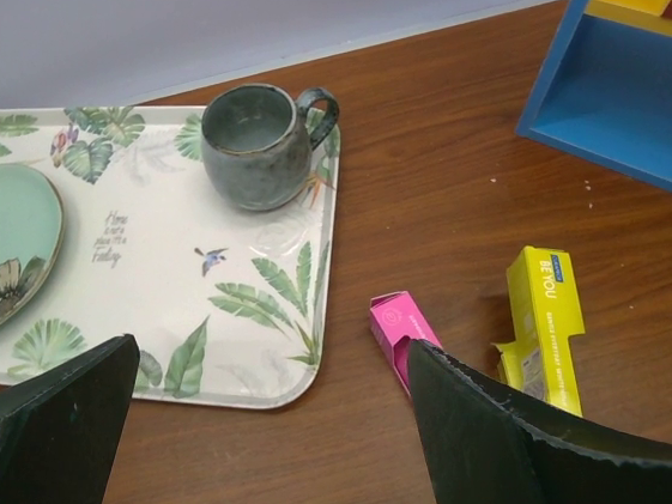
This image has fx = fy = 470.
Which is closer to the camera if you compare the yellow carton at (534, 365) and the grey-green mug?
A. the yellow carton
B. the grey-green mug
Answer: A
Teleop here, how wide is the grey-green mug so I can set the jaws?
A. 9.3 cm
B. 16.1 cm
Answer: A
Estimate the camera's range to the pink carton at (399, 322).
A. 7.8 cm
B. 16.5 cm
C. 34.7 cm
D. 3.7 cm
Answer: C
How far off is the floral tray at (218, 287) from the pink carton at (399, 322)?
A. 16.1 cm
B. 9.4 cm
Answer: A
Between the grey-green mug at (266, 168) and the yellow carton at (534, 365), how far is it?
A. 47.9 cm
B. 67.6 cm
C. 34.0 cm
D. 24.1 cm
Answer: D
